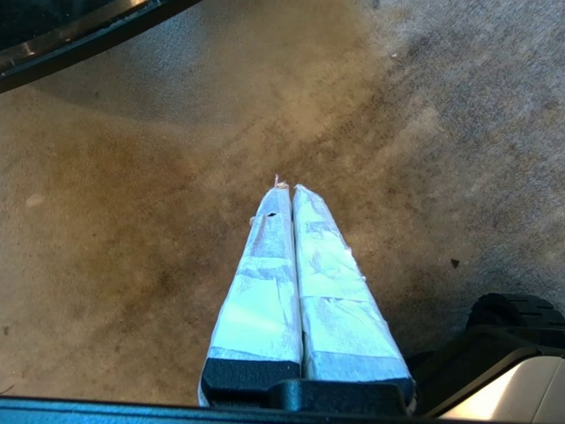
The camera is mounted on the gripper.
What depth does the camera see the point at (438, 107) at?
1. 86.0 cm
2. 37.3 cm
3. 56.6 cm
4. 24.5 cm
3
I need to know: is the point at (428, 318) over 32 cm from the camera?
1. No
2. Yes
2
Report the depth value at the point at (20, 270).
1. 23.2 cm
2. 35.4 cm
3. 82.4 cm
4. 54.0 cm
4
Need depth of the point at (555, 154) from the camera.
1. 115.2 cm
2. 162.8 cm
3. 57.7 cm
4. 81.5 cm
3
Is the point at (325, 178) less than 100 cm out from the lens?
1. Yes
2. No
1
